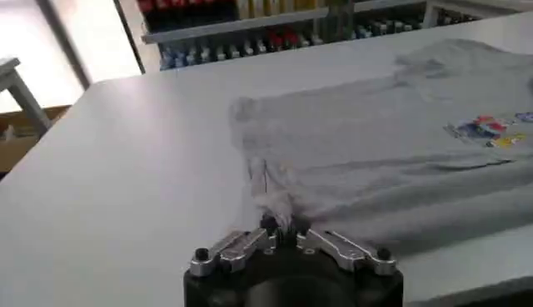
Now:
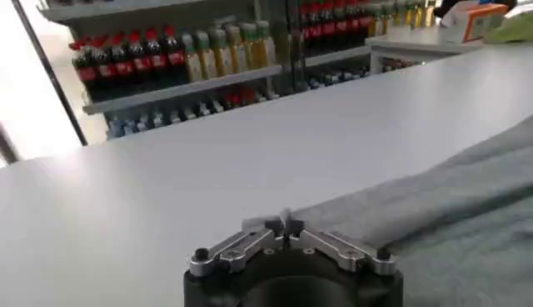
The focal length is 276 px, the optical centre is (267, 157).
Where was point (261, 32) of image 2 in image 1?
out of view
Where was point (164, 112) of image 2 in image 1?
[211, 47]
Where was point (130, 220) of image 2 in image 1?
[181, 129]
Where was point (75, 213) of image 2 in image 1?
[145, 121]
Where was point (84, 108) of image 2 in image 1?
[142, 37]
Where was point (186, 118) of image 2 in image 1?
[231, 55]
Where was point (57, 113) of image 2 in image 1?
[118, 38]
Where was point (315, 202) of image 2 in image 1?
[308, 133]
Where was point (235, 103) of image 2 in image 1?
[278, 45]
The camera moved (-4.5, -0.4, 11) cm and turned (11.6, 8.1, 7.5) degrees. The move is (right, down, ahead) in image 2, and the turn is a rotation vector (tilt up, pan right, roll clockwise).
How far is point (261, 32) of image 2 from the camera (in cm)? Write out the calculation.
In image 1: out of view, so can't triangulate
Depth ≈ 128.4 cm
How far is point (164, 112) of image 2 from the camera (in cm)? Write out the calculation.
In image 1: (211, 47)
Lens distortion: small
With the camera's turn undone = (211, 47) rotated by (-11.6, -8.1, -7.5) degrees = (163, 115)
Disparity in y = 115 − 112 = 3 px, too small to triangulate
Depth ≈ 142.4 cm
